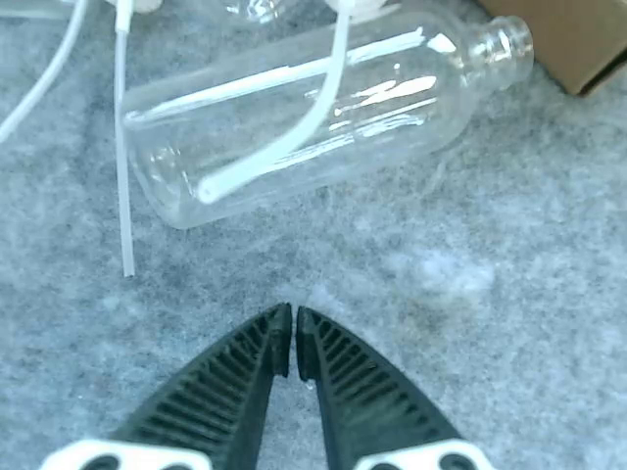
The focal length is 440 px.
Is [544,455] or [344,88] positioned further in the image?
[344,88]

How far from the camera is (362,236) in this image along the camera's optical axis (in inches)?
5.48

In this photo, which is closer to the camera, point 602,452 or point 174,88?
point 602,452

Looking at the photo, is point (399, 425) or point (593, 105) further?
point (593, 105)

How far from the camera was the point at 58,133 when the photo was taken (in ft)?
0.492

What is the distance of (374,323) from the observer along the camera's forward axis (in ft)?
0.443

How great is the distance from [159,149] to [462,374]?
0.120m

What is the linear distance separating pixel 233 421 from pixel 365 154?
3.57 inches

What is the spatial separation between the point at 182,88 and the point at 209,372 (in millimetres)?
98

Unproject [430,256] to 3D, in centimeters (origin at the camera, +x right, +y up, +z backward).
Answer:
(3.2, -0.6, -13.7)

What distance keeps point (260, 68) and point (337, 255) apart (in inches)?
2.72

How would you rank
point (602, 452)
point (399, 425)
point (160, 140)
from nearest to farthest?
point (399, 425), point (602, 452), point (160, 140)

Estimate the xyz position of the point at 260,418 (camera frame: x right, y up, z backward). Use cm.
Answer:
(-1.5, -4.1, -10.0)

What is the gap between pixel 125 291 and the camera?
0.460 ft

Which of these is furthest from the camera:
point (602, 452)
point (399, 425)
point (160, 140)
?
point (160, 140)

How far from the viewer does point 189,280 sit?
0.459 feet

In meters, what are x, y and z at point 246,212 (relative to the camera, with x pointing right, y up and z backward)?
(-0.026, 0.007, -0.143)

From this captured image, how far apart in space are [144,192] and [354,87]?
7.7 cm

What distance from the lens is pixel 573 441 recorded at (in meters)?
0.127

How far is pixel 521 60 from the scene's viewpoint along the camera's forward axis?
0.146 metres

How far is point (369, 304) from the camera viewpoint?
0.446 feet

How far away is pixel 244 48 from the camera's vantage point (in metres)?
0.152

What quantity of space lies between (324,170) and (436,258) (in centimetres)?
4.5
